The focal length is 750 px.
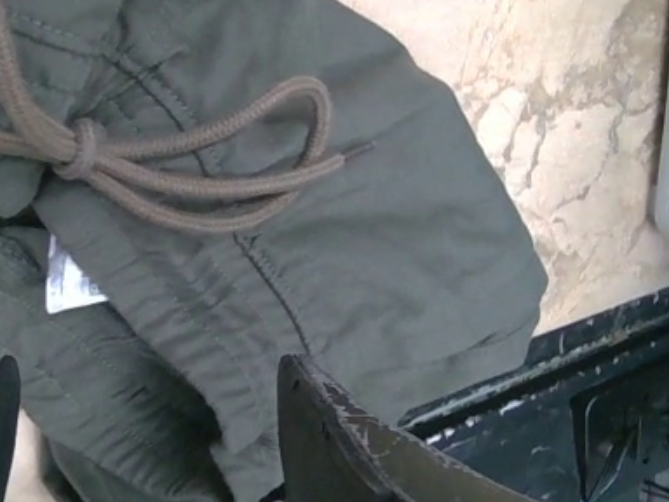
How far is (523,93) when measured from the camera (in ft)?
1.267

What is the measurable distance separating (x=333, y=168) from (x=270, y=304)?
0.182 ft

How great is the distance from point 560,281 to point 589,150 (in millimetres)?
70

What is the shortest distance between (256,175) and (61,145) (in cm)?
6.1

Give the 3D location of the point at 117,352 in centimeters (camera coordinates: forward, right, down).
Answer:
(25.6, -7.7, 3.6)

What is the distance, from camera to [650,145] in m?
0.450

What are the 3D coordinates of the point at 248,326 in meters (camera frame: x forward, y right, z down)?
(0.250, -0.029, 0.025)

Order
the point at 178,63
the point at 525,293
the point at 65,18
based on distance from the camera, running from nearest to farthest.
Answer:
the point at 65,18 → the point at 178,63 → the point at 525,293

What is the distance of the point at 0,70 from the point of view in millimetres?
141

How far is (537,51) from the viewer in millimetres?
387

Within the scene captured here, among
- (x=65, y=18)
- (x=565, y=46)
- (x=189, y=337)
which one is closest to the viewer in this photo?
(x=65, y=18)

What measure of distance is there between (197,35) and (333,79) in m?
0.069

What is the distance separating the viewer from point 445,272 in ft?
0.997

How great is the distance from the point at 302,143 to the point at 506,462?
0.268m

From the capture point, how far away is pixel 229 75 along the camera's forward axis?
207 millimetres

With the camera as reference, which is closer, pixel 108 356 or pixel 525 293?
pixel 108 356

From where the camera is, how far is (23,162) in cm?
17.6

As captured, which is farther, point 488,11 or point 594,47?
point 594,47

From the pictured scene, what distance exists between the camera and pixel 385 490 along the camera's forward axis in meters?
0.082

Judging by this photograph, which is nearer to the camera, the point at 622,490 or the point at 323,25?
the point at 323,25

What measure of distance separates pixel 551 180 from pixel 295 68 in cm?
22.1

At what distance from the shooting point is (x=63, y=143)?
0.170 metres

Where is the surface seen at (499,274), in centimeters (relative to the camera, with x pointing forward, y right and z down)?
(32.5, 6.5, 0.9)
